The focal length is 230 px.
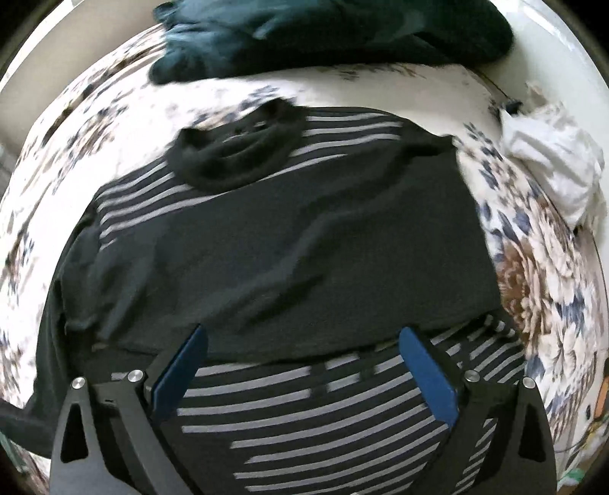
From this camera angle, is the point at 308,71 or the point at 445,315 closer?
the point at 445,315

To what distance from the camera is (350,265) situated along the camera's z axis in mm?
203

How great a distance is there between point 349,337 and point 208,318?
0.122m

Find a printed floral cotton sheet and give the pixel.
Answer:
(533, 274)

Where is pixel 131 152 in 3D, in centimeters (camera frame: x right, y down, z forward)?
(-25.6, -15.8, 25.3)

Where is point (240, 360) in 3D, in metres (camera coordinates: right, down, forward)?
(-0.054, 0.086, 0.182)

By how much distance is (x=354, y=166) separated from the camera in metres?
0.230

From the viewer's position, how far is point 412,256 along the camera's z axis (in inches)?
8.08

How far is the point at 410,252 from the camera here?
0.677 feet

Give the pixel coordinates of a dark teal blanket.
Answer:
(327, 34)

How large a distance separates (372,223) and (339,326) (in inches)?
3.90

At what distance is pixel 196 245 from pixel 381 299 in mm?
178

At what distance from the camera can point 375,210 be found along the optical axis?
8.58 inches

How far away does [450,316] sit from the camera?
184 millimetres

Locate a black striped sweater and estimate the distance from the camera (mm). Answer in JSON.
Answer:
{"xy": [274, 243], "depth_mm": 209}

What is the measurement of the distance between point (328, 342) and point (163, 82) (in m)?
0.517

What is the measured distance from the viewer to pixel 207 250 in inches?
8.24

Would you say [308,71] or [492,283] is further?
[308,71]

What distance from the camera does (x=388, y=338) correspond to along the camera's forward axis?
0.605 feet
